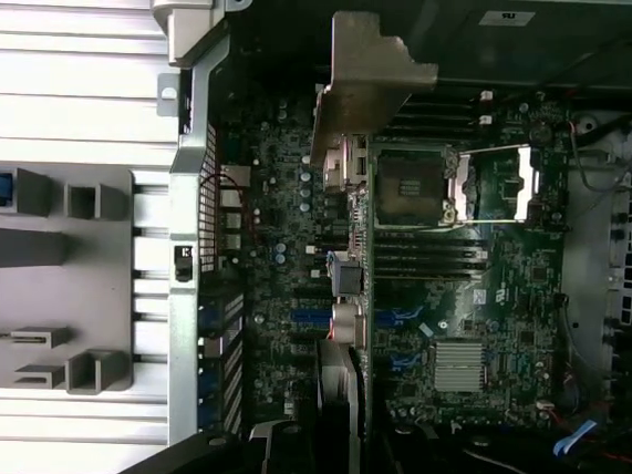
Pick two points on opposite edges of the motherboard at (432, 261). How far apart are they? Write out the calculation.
True span ~ 29.7 cm
Opposite edges: (232, 261), (561, 261)
Span in the image = 561 - 232 = 329 px
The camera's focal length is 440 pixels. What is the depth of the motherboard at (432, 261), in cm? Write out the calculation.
Distance from the camera = focal length * true span / span in the image = 440 * 29.7 / 329 = 39.7 cm
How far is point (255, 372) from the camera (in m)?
0.40
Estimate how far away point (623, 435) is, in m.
0.31
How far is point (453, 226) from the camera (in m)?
0.39
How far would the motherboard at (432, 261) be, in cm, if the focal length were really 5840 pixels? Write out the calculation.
Distance from the camera = focal length * true span / span in the image = 5840 * 29.7 / 329 = 527.2 cm
